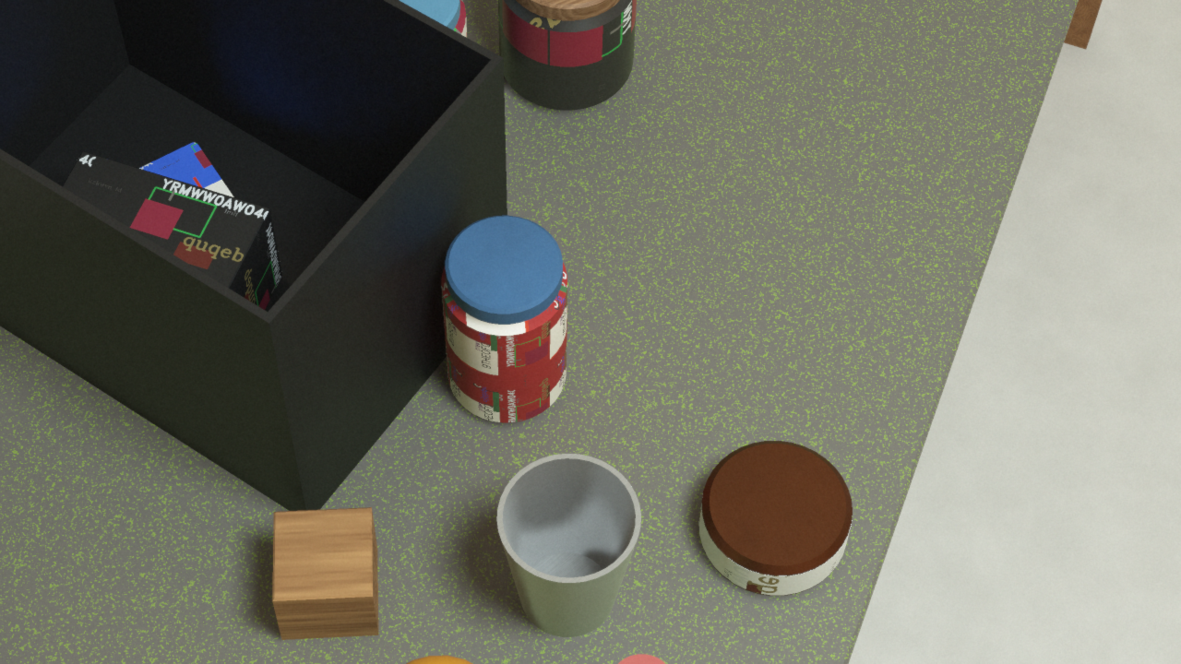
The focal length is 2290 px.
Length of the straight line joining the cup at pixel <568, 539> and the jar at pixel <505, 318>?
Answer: 14 centimetres
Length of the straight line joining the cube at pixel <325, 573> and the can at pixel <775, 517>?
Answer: 25 centimetres
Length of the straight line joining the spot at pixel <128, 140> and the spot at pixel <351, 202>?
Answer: 15 centimetres
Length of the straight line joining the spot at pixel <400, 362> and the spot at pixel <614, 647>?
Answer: 20 centimetres
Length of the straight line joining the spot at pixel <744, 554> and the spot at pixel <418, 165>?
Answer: 28 centimetres
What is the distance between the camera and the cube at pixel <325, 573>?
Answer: 124 centimetres
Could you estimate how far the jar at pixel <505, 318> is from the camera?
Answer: 125 centimetres
